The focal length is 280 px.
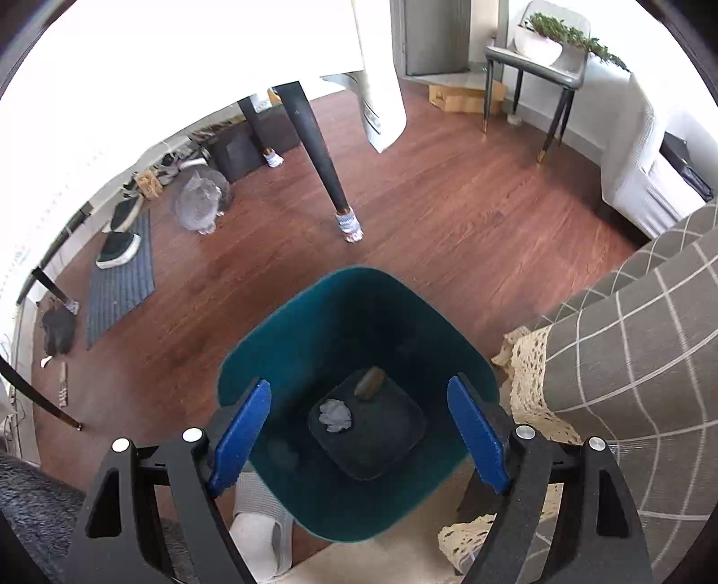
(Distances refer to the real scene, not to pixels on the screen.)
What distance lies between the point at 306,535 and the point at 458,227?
0.795 metres

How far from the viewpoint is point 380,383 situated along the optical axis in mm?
487

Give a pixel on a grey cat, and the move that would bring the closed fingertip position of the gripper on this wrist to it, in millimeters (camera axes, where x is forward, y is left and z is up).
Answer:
[200, 202], offset (506, 436, 312)

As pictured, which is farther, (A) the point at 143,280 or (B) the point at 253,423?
(A) the point at 143,280

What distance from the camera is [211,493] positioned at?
0.052 m

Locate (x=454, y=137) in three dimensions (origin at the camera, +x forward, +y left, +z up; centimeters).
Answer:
(96.3, -40.8, 69.7)

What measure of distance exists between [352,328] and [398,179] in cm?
61.9

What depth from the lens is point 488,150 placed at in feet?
2.965

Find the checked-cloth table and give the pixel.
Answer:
[651, 360]

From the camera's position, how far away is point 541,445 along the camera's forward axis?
60mm

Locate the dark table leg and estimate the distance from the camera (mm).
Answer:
(323, 171), 512 mm

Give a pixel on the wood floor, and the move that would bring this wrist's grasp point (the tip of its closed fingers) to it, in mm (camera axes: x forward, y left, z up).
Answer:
(449, 216), offset (584, -253, 278)

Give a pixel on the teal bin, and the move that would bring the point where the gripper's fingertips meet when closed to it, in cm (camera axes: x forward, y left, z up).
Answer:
(359, 315), offset (23.3, -0.1, 2.1)

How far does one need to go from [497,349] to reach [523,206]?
0.510 metres

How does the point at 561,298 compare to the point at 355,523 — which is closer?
the point at 355,523

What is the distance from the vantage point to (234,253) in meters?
0.714

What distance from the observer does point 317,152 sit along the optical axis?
1.552 ft

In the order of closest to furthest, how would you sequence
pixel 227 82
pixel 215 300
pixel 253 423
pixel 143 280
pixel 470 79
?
pixel 253 423
pixel 227 82
pixel 215 300
pixel 143 280
pixel 470 79

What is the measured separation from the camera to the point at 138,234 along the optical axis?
0.843m

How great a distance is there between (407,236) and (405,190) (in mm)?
201

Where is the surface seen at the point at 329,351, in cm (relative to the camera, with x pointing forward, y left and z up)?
(40.1, 4.3, -7.1)

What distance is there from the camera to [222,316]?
61.4cm
